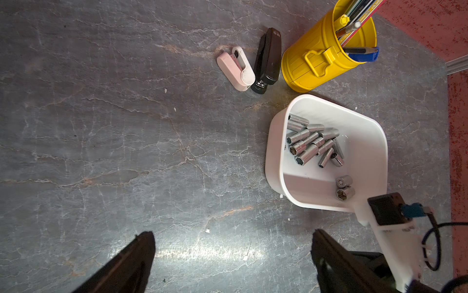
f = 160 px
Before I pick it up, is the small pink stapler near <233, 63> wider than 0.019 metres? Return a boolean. true
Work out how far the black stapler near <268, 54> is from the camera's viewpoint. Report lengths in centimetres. about 27.2 centimetres
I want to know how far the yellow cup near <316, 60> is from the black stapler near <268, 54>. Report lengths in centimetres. about 7.5 centimetres
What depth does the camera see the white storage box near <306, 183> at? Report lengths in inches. about 12.7 inches
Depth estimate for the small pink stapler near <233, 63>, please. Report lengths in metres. about 0.268 metres
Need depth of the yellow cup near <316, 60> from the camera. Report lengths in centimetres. about 26.2 centimetres
